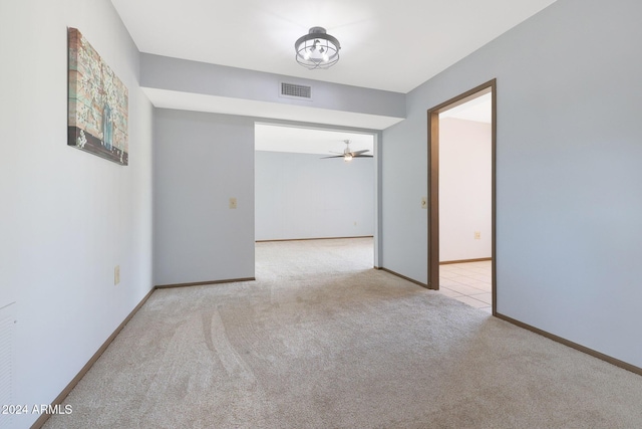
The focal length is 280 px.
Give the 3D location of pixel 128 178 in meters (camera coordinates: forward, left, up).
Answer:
(2.45, 1.68, 0.32)

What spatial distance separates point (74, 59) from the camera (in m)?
1.48

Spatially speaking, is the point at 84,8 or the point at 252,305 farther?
the point at 252,305

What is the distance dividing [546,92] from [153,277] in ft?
14.1

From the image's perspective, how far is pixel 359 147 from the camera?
7.53 meters

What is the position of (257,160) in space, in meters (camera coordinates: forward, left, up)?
(7.82, 1.78, 1.51)

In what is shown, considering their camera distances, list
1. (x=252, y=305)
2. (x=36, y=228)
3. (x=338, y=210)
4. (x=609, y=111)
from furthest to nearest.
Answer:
(x=338, y=210)
(x=252, y=305)
(x=609, y=111)
(x=36, y=228)

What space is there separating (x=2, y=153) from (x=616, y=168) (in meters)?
3.12

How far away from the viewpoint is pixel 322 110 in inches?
137

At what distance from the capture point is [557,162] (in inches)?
82.2

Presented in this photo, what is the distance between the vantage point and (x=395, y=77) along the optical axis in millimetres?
3367

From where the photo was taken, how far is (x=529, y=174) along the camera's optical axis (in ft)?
7.52

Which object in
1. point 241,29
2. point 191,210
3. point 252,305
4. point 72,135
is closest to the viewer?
point 72,135

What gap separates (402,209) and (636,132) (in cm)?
243

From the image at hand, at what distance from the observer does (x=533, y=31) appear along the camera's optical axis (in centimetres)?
224

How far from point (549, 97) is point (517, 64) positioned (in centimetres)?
45

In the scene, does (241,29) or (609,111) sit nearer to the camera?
(609,111)

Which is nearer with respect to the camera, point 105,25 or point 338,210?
point 105,25

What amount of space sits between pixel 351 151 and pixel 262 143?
249 centimetres

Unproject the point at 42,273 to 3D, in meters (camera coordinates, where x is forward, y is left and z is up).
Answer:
(1.26, 1.26, -0.27)

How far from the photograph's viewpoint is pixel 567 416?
1328mm

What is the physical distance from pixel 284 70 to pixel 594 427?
360cm

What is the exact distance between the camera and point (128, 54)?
8.01 feet
